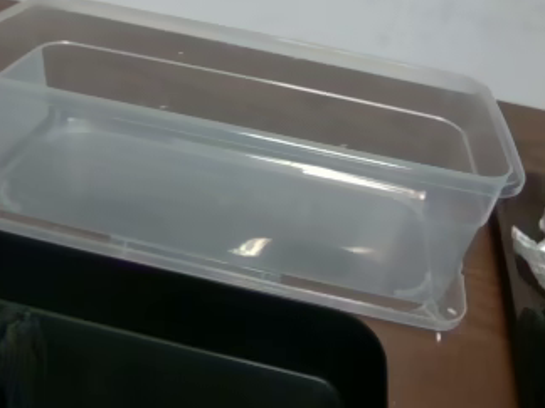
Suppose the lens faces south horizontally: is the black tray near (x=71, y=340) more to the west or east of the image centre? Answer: east
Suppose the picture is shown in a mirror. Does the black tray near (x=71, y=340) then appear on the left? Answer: no
